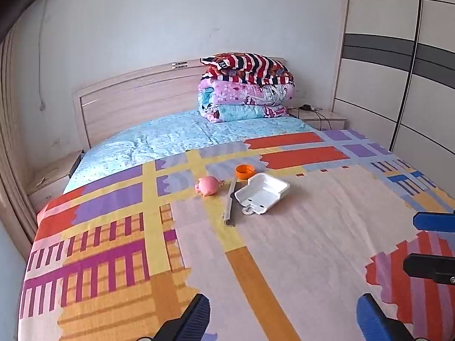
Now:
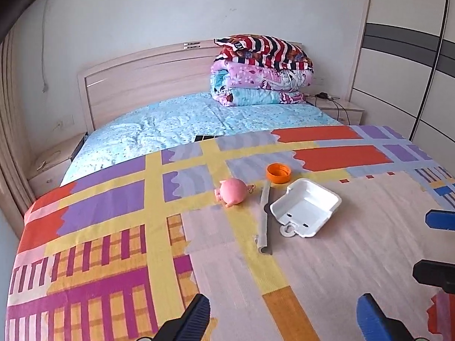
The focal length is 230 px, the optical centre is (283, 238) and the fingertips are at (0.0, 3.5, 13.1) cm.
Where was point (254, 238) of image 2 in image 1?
[222, 216]
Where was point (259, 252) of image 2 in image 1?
[225, 225]
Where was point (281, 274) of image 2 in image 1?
[240, 238]
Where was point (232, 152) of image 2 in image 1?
[211, 159]
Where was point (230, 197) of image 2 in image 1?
[206, 189]
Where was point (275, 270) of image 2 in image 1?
[235, 236]
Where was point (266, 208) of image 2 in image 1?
[231, 195]
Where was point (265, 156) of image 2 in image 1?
[236, 160]
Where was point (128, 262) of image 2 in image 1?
[130, 237]
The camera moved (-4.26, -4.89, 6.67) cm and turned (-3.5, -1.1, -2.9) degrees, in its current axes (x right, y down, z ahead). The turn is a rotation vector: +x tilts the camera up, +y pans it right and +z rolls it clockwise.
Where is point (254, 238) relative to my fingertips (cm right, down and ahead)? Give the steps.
In image 1: (222, 216)
Lens distortion: small
Without the rotation = (222, 216) rotated by (3.5, 1.1, 2.9) degrees = (228, 199)
Disparity in y = 199 - 238 = -39 px
Pixels from centre = 199 - 238 = -39 px
Depth = (focal length · move down - pixels from centre · move ahead) / disparity = (230 · (-4.89) - (-39) · 6.67) / (-39) = (-1124.7 - (-260.13)) / (-39) = -864.57 / (-39) = 22.2 cm
Right of the camera = (x - centre x) · depth / focal length = (254 - 283) · 22.2 / 230 = -2.8 cm
Down from the camera = (y - centre y) · depth / focal length = (238 - 238) · 22.2 / 230 = 0.0 cm
From the fingertips = (right, down, depth) - fingertips = (-2.8, 0.0, 22.2) - (0.0, 3.5, 13.1) = (-2.8, -3.5, 9.1) cm
Between the fingers? no
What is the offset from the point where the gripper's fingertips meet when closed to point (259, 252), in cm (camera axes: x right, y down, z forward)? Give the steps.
In image 1: (225, 225)
Lens distortion: small
Without the rotation = (225, 225) rotated by (3.5, 1.1, 2.9) degrees = (230, 208)
Disparity in y = 208 - 252 = -44 px
Pixels from centre = 208 - 238 = -30 px
Depth = (focal length · move down - pixels from centre · move ahead) / disparity = (230 · (-4.89) - (-30) · 6.67) / (-44) = (-1124.7 - (-200.1)) / (-44) = -924.6 / (-44) = 21.0 cm
Right of the camera = (x - centre x) · depth / focal length = (259 - 283) · 21.0 / 230 = -2.2 cm
Down from the camera = (y - centre y) · depth / focal length = (252 - 238) · 21.0 / 230 = 1.3 cm
From the fingertips = (right, down, depth) - fingertips = (-2.2, 1.3, 21.0) - (0.0, 3.5, 13.1) = (-2.2, -2.2, 7.9) cm
Between the fingers? no
